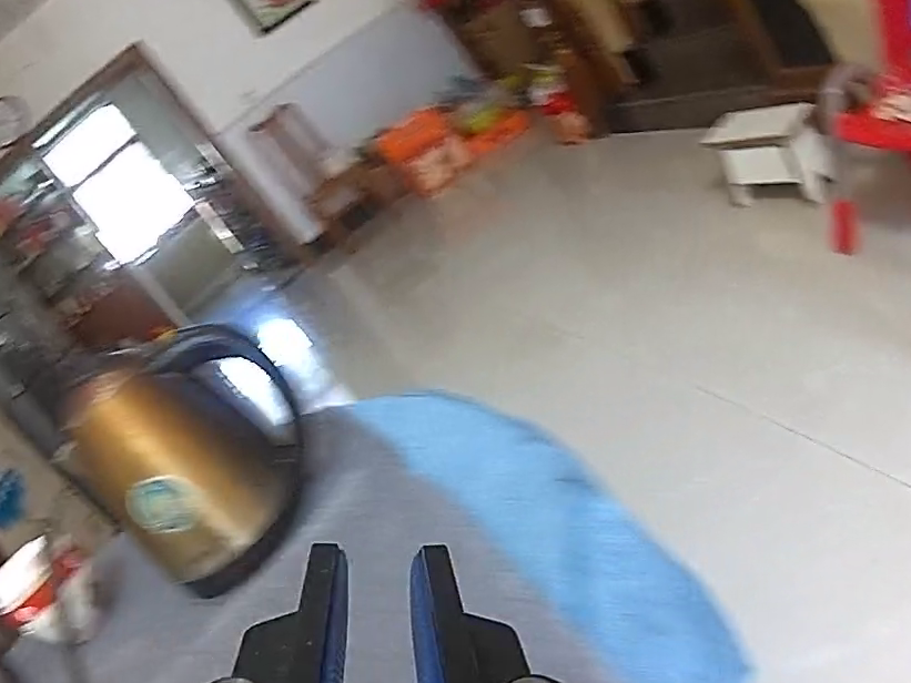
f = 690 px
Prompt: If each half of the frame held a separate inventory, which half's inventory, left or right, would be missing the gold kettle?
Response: right

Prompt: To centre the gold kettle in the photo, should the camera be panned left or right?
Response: left

